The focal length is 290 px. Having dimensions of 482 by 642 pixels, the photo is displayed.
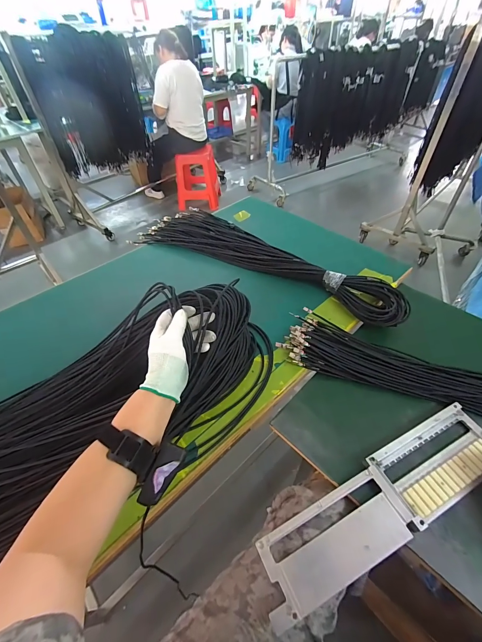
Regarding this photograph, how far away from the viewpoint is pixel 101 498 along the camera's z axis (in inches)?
11.97

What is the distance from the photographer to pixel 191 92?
7.018 feet

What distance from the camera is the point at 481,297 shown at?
0.924 m

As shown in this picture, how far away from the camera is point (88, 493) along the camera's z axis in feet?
0.979

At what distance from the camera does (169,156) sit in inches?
99.75

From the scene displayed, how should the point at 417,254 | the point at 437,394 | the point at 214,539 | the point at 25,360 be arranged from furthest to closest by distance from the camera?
the point at 417,254
the point at 214,539
the point at 25,360
the point at 437,394

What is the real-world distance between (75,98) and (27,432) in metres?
2.310

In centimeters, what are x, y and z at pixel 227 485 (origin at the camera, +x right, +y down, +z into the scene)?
(-4.8, 60.6, 105.2)

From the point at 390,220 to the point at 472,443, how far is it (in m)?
1.886

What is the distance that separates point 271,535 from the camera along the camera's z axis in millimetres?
393

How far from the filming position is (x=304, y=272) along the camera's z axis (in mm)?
687

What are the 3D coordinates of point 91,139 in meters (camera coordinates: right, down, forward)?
(-1.073, -1.307, 2.049)

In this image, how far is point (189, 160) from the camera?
2452 millimetres

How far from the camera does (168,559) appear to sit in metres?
0.932

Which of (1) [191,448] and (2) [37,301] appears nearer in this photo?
(1) [191,448]

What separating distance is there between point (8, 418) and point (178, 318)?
0.315m

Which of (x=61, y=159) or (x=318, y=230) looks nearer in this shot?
(x=318, y=230)

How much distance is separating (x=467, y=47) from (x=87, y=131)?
2.272 metres

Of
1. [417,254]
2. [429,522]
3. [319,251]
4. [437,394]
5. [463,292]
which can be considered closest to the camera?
[429,522]

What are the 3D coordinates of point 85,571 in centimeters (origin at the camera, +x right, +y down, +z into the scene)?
(-15.1, 24.4, 27.8)

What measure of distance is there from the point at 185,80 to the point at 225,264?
7.028ft

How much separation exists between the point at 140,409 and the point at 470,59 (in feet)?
6.899

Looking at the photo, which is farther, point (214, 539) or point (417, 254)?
point (417, 254)
